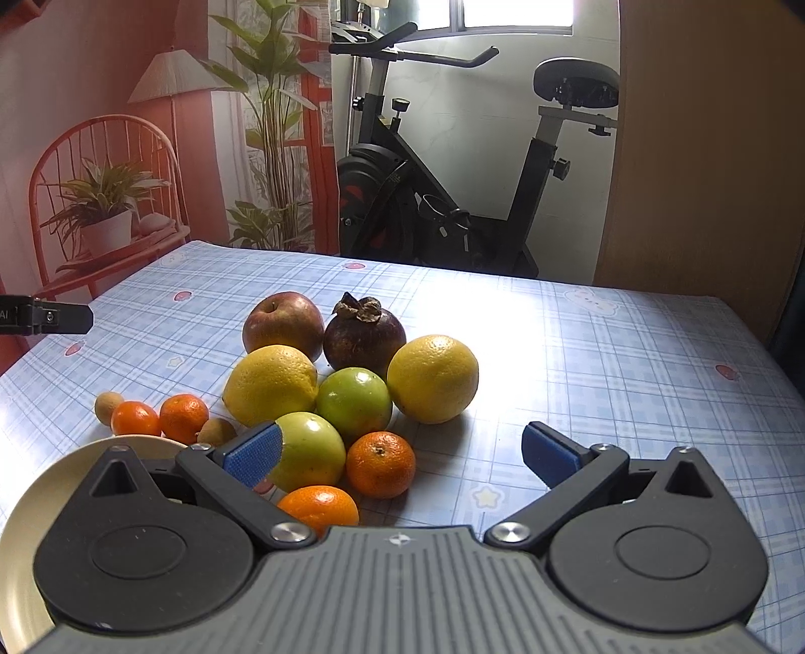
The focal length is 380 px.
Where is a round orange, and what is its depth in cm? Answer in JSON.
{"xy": [381, 462], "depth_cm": 18.5}
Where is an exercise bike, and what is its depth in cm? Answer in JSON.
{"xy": [398, 214], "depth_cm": 114.3}
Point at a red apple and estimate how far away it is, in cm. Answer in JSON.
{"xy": [286, 319], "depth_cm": 25.7}
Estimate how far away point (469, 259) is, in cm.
97.8
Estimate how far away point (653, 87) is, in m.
0.331
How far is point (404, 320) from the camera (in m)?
0.356
